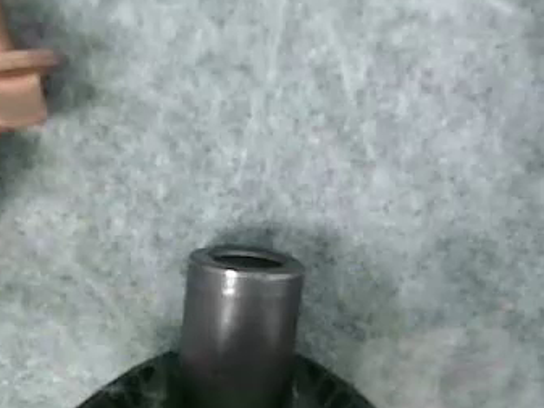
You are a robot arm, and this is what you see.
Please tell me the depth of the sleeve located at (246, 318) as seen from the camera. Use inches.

4 inches.

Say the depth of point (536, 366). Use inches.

5 inches.

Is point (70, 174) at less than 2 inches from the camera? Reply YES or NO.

NO.

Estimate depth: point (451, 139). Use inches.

5 inches.

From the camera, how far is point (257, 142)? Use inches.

5 inches.

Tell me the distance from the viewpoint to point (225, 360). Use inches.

4 inches.

